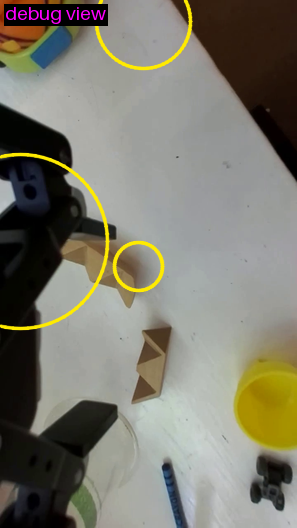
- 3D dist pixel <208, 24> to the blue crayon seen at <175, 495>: 128.2 centimetres.
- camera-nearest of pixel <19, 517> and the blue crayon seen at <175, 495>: Pixel <19, 517>.
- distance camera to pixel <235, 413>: 21.0 centimetres.
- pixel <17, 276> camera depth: 8.0 centimetres.
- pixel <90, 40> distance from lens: 23.0 centimetres.
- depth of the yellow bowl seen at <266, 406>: 23.0 centimetres.
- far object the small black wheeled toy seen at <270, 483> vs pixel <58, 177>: The small black wheeled toy seen at <270, 483>.
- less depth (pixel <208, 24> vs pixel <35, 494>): Pixel <35, 494>.
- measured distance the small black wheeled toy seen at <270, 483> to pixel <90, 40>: 36.3 centimetres.
